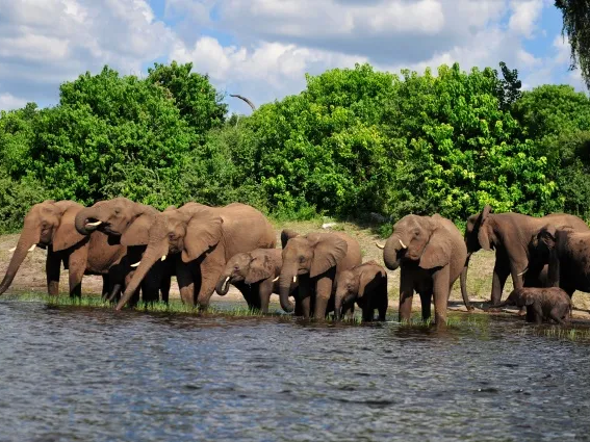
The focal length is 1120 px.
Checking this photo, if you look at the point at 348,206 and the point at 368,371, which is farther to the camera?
the point at 348,206

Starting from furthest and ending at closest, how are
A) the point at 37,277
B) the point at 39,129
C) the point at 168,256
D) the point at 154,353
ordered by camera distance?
the point at 39,129
the point at 37,277
the point at 168,256
the point at 154,353

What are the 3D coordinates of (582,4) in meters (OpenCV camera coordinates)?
(9.05, -6.82, 35.19)

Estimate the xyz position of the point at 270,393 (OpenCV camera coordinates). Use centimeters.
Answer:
(-32, 224, 1445)

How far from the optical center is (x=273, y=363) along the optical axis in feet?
55.4

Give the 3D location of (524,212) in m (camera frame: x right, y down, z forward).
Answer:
(7.41, -0.27, 35.96)

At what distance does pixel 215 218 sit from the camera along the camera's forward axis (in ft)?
80.8

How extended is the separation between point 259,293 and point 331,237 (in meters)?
2.14

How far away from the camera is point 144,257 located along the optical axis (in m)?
23.9

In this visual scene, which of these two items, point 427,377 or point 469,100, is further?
point 469,100

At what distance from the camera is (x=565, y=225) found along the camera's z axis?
2649 cm

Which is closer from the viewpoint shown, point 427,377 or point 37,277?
point 427,377

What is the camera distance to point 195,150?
45.5 m

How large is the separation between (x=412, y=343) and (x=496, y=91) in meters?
20.3

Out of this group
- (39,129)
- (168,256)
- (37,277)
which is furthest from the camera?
(39,129)

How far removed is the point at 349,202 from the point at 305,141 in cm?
364

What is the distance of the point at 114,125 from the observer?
139 ft

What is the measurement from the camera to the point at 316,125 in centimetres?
4519

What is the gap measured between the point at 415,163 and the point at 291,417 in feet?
83.1

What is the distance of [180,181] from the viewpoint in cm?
4195

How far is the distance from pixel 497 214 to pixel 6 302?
1224cm

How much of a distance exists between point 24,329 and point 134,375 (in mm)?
5490

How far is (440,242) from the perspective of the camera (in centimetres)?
2188
